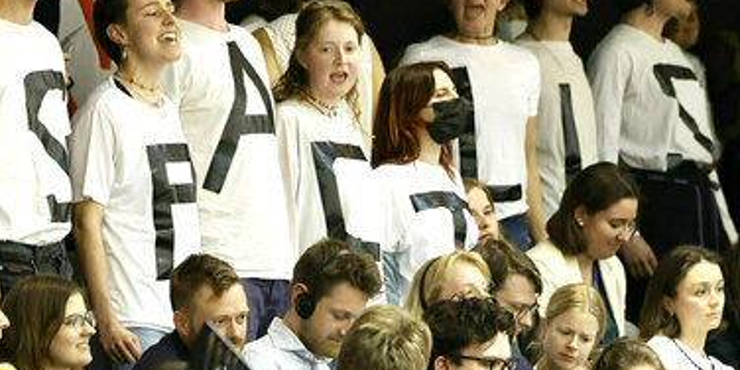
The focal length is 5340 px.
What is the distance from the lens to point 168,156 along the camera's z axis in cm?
1336

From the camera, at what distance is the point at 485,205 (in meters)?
15.1

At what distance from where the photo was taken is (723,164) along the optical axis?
19604mm

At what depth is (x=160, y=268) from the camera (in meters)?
13.3

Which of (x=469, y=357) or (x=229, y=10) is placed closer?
(x=469, y=357)

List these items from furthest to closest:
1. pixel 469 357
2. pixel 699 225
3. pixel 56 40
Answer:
pixel 699 225 > pixel 56 40 > pixel 469 357

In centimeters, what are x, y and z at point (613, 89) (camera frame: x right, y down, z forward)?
(80, -31, 1753)

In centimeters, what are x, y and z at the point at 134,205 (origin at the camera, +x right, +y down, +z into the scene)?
(-58, 5, 1328)

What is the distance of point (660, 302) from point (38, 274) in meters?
2.39

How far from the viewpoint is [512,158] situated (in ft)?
53.1

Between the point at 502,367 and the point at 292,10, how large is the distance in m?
3.76

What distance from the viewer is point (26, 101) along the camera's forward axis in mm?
12993

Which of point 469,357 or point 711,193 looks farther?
point 711,193

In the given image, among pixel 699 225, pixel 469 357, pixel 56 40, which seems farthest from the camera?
pixel 699 225

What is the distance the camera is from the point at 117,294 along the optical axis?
13243 millimetres

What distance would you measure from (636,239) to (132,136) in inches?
146

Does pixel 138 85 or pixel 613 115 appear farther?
pixel 613 115

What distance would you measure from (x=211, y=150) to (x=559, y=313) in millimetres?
1037

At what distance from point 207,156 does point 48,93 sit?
887 millimetres

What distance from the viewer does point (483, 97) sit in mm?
16063

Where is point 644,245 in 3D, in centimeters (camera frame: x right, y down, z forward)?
(86, 19, 1670)

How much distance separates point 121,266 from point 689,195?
466 centimetres

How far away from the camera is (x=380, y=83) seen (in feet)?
49.9
